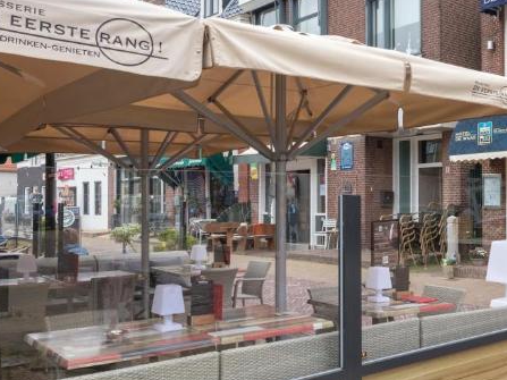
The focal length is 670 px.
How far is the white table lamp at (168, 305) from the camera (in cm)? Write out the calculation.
Edges: (168, 283), (168, 331)
Real size ≈ 30.4 cm
Apparent size = 331 - 283 = 48 px
Depth = focal length * real size / apparent size = 670 * 30.4 / 48 = 424.3 cm
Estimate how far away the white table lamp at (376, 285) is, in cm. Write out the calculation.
Edges: (378, 265), (378, 303)
Real size ≈ 27.3 cm
Apparent size = 303 - 265 = 38 px
Depth = focal length * real size / apparent size = 670 * 27.3 / 38 = 481.3 cm
